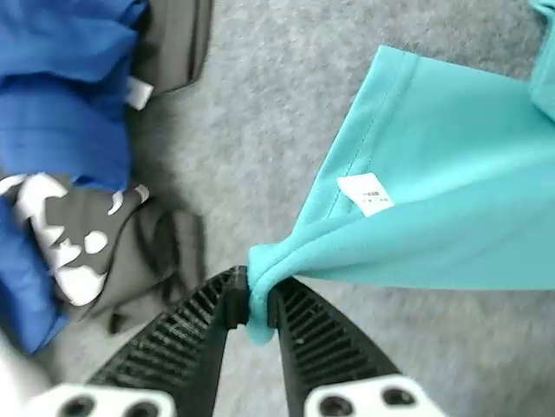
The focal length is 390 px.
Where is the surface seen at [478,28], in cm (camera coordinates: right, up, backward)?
(9.9, 8.3, -18.6)

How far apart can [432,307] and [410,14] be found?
14.8 centimetres

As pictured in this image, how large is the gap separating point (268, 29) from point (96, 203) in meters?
0.12

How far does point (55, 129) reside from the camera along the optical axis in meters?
0.17

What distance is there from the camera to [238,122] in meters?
0.21

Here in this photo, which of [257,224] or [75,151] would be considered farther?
[257,224]

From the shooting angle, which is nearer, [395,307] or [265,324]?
[265,324]

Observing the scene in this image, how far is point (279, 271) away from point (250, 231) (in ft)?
0.33

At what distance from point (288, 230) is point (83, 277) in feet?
0.37

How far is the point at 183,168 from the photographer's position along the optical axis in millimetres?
225

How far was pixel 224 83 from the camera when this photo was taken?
0.21m

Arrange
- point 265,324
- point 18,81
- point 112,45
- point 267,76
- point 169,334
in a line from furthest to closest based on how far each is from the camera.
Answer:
1. point 267,76
2. point 112,45
3. point 18,81
4. point 265,324
5. point 169,334

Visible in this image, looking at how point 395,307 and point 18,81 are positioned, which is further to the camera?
point 395,307

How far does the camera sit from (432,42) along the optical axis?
0.19 m

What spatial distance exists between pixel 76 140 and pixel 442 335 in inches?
8.06

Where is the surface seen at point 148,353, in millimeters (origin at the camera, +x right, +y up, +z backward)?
(-27, -33, -89)

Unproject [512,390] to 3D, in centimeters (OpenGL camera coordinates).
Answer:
(12.7, -9.7, -20.5)

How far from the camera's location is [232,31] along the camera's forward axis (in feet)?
0.68

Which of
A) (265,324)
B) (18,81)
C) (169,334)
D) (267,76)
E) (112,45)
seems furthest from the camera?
(267,76)

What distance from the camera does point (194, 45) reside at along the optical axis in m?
0.21

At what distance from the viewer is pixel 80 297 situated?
21.5cm

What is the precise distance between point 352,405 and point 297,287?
0.160 ft

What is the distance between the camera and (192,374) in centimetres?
8.2
